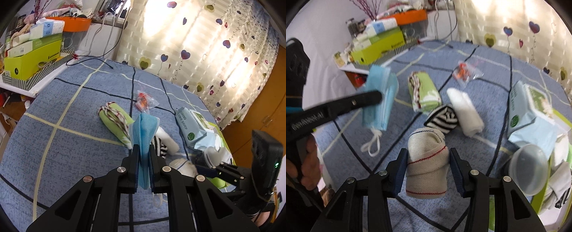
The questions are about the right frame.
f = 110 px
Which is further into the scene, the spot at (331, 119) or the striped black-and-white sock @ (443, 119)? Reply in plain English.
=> Measured from the camera, the farther of the spot at (331, 119) and the striped black-and-white sock @ (443, 119) is the striped black-and-white sock @ (443, 119).
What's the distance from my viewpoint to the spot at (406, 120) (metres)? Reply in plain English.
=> The spot at (406, 120) lies at roughly 0.222m from the camera.
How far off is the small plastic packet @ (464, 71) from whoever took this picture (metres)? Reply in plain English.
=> Along the camera's viewing axis, the small plastic packet @ (464, 71) is 0.256m out.
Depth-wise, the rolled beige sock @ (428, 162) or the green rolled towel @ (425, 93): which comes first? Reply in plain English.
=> Of the rolled beige sock @ (428, 162) and the green rolled towel @ (425, 93), the lower depth value goes to the rolled beige sock.
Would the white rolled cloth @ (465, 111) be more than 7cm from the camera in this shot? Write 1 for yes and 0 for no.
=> 1
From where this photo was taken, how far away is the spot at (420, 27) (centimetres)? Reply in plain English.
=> The distance from the camera to the spot at (420, 27) is 56.4cm.
